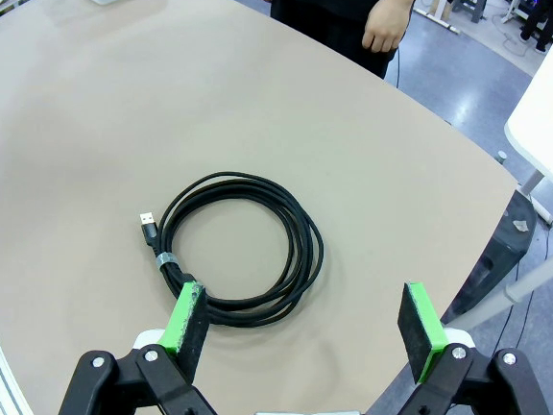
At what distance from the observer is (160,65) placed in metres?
0.480

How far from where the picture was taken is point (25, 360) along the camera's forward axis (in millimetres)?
242

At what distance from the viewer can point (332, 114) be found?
434mm

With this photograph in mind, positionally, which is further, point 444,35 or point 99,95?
point 444,35

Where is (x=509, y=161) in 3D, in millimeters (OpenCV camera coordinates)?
(1312, -262, 1643)

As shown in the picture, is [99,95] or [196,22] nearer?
[99,95]

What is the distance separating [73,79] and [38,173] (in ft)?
0.639

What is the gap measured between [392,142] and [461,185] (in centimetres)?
10.3

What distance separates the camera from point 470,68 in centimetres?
216.1

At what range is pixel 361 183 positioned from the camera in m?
0.376

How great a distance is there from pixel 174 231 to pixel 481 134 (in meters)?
1.974

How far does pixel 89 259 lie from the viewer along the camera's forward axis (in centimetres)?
30.6

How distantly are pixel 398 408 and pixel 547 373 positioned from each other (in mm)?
715

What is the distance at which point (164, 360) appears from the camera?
0.289 feet

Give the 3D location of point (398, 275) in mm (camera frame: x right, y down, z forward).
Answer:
(118, 66, 318)

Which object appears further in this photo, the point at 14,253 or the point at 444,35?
the point at 444,35

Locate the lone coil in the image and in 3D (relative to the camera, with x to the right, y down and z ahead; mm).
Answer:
(238, 248), at (-36, 39, 326)

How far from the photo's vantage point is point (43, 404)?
0.733ft
